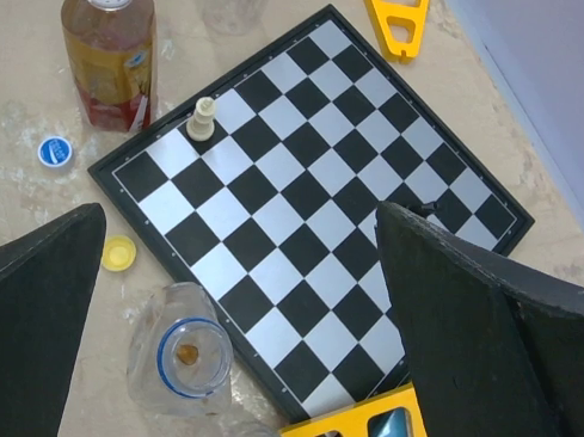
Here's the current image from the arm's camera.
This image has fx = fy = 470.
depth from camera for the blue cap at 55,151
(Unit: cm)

41.2 centimeters

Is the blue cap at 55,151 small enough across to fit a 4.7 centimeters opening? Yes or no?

yes

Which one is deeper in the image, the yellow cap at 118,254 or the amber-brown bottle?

the yellow cap

